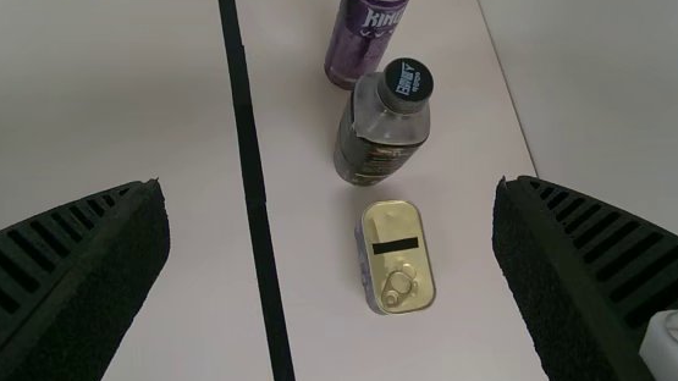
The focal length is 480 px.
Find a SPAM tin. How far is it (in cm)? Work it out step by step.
Pixel: (395, 255)
Edges: (382, 202), (405, 313)
Size in pixels = sqrt((405 - 382)**2 + (313 - 202)**2) = 113 px
Real size ~ 9.9 cm
Depth = focal length * real size / size in pixels = 480 * 9.9 / 113 = 42.1 cm
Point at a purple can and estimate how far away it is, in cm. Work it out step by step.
Pixel: (367, 22)
Edges: (338, 13), (394, 27)
Size in pixels = sqrt((394 - 338)**2 + (27 - 13)**2) = 58 px
Real size ~ 5.3 cm
Depth = focal length * real size / size in pixels = 480 * 5.3 / 58 = 43.9 cm
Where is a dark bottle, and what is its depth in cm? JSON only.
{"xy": [381, 138], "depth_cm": 38.4}
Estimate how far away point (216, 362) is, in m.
0.408
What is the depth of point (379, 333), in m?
0.446
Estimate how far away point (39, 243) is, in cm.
8.2
